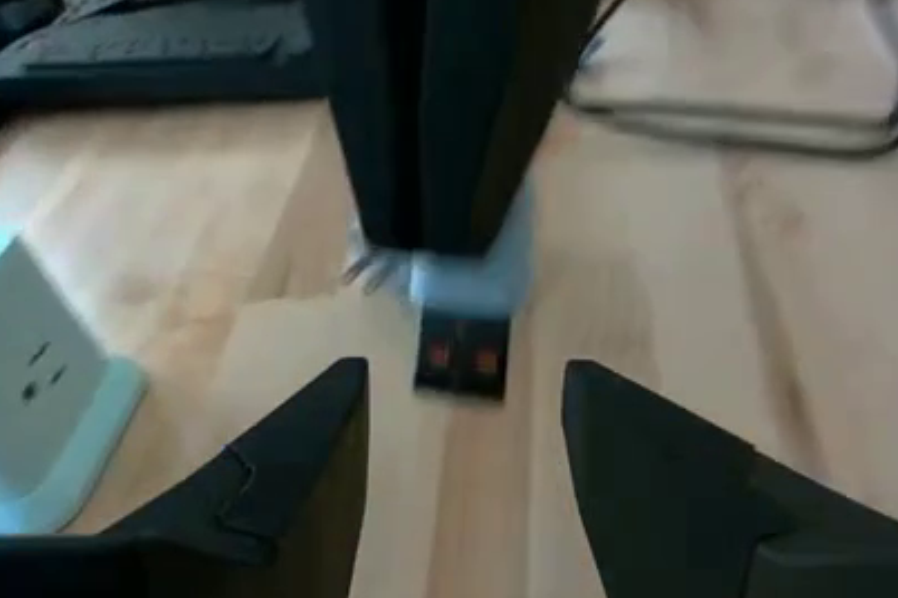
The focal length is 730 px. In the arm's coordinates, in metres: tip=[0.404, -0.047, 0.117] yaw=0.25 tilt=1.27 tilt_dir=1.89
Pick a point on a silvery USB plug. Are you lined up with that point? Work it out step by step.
Silvery USB plug: at (463, 313)
Where the gripper would land if lowered straight down: (471, 389)
Offset right in the picture ~ 0.001 m
Offset up in the picture ~ -0.002 m
Picture right, in the arm's axes = (cos(yaw), sin(yaw)) = (cos(0.25), sin(0.25)) = (0.969, 0.247)
Picture up, in the arm's axes = (-sin(yaw), cos(yaw)) = (-0.247, 0.969)
Move = offset right * picture right + offset up * picture up = 0.001 * (0.969, 0.247) + (-0.002) * (-0.247, 0.969) = (0.001, -0.002) m
Target = tip + move = (0.404, -0.047) + (0.001, -0.002) = (0.405, -0.049) m
Length of the move = sqrt(0.001**2 + (-0.002)**2) = 0.002 m
Lined up (within 0.02 m)? 0.002 < 0.02, so yes
